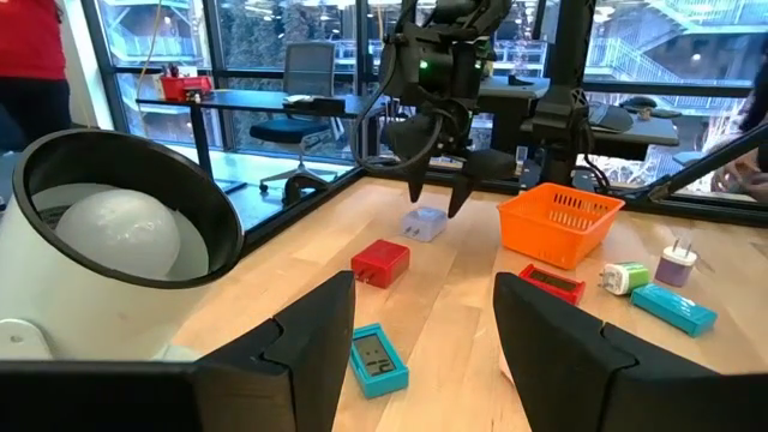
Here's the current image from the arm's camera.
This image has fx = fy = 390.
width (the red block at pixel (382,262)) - 60 mm
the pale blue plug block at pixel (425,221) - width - 59 mm
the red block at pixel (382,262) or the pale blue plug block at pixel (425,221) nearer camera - the red block
